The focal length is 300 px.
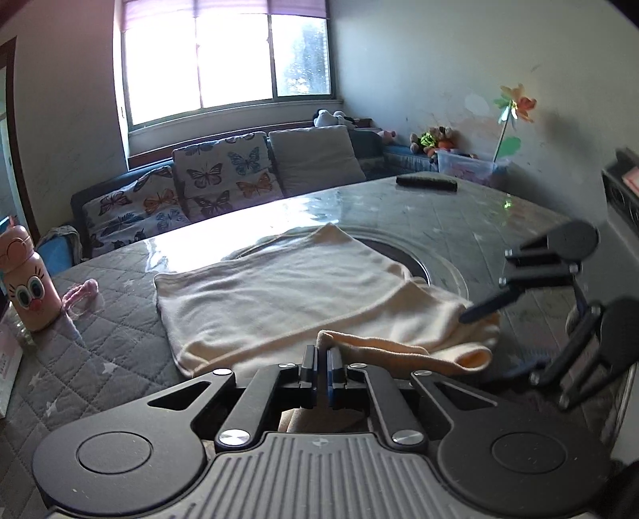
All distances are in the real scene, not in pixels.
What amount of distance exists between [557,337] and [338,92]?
10.526ft

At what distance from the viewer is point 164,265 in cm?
43.1

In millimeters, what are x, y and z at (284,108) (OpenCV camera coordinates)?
(-354, -1644, 2494)

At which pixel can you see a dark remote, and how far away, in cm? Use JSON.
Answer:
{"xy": [426, 184], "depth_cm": 71.6}

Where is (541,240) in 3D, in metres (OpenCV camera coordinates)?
(0.187, -0.033, 0.201)

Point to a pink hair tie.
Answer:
(82,292)

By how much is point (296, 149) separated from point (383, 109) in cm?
105.2

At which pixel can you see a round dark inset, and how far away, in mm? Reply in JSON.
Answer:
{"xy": [399, 256], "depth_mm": 408}

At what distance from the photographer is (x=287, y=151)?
72.86 inches

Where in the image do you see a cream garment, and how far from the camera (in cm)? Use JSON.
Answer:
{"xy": [300, 296], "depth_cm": 33.7}

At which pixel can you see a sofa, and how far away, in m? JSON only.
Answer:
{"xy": [216, 180], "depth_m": 1.655}

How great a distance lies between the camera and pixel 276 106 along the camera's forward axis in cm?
245.3

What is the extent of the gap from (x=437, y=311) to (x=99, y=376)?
13.76 inches

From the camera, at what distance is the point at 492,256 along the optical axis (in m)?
0.39

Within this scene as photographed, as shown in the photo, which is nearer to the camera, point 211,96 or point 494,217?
point 494,217

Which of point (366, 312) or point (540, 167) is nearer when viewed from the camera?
point (366, 312)

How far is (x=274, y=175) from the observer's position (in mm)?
1848

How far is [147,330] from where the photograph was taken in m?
0.29

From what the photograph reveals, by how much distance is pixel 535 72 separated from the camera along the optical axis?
1.01 meters

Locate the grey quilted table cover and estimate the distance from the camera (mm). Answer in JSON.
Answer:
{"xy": [100, 339], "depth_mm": 278}

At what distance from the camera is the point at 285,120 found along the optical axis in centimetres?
253.2

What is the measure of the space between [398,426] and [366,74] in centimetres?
296.1

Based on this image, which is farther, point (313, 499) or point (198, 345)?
point (198, 345)
